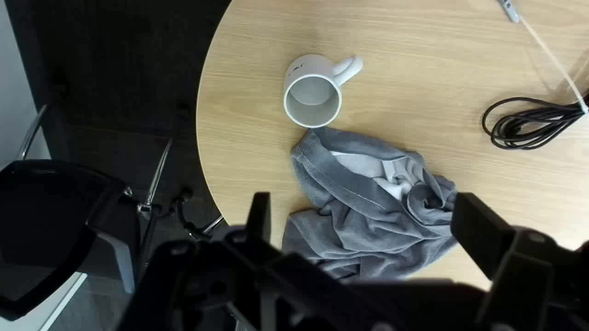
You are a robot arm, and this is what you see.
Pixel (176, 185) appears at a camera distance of 1.72 meters.
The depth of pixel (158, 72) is 1.41 meters.
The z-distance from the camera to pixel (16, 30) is 1.33 meters.
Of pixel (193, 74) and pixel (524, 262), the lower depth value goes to pixel (524, 262).
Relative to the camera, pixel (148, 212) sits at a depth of 1.29 meters.
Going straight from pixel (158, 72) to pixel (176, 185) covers 0.58 meters.
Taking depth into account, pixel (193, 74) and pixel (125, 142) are 0.50 meters apart.
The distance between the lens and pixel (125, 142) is 1.59 meters.
